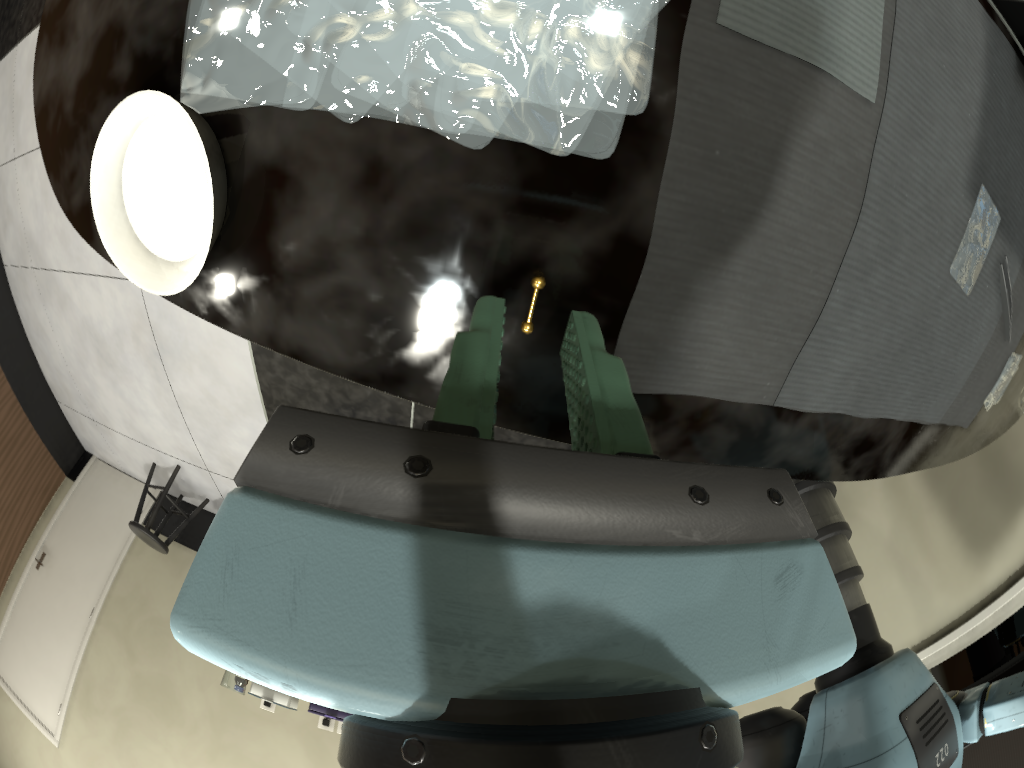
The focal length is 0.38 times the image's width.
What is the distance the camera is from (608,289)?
0.526ft

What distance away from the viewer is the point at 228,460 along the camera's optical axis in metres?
1.50

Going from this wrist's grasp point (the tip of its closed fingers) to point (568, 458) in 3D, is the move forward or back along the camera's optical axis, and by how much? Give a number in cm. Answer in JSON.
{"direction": "back", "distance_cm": 8.4}

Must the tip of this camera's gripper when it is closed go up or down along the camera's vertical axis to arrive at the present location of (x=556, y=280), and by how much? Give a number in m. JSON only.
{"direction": "up", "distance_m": 0.021}

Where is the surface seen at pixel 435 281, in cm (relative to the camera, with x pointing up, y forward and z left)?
(4.4, 16.0, 3.3)

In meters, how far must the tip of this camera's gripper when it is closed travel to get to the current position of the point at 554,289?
0.02

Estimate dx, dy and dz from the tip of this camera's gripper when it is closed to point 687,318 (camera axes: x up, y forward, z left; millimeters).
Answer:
(8, 15, -73)

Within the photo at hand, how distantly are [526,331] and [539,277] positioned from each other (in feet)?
0.08

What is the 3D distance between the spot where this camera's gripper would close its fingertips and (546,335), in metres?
0.03

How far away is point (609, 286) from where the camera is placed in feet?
0.52

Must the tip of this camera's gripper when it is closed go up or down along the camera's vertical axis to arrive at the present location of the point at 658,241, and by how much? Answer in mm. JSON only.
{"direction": "up", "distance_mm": 36}

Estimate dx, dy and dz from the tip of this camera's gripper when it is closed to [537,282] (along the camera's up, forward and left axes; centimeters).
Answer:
(1.8, 0.3, -0.2)

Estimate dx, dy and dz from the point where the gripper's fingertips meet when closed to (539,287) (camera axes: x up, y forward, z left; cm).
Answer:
(1.7, 0.4, -0.3)

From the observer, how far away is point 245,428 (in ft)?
4.42

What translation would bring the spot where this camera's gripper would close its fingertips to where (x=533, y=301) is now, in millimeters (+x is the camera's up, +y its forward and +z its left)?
(12, 10, -1)

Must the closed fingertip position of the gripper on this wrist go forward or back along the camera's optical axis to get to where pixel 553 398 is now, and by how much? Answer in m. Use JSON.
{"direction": "forward", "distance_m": 0.048}

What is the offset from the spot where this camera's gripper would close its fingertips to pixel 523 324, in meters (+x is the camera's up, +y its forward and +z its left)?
(0.003, 0.017, 0.004)

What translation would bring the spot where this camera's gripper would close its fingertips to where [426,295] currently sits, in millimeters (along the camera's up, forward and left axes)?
(16, 14, 46)
